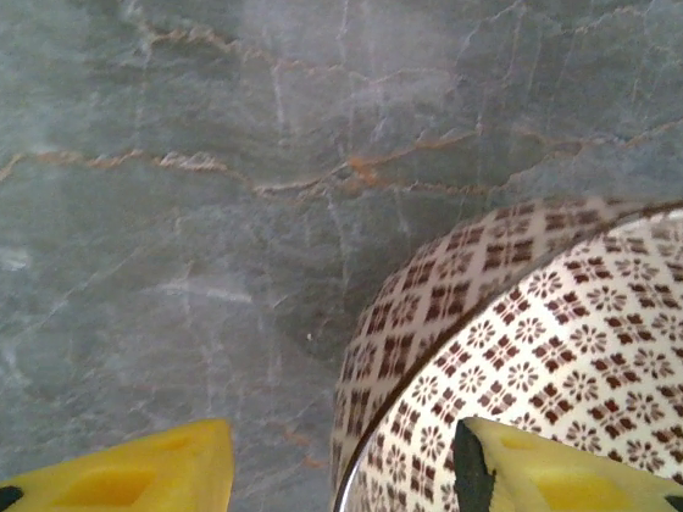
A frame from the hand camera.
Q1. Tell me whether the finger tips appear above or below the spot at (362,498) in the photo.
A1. above

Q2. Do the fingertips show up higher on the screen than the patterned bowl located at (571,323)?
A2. no

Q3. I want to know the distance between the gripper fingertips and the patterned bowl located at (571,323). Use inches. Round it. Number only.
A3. 3

